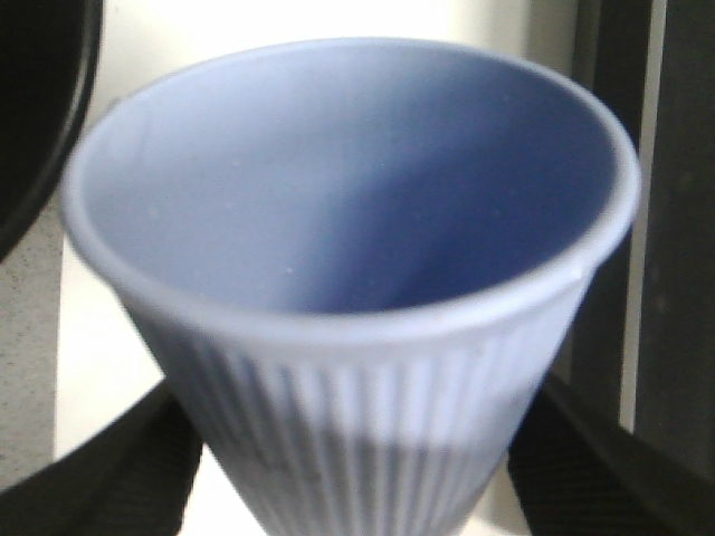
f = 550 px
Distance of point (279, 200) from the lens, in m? Approx. 0.118 m
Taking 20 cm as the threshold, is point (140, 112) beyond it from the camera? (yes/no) No
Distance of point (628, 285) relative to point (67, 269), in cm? Approx. 33.8 cm
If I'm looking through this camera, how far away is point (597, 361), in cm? Approx. 26.0 cm
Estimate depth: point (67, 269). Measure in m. Approx. 0.366 m
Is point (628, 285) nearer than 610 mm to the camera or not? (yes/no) Yes
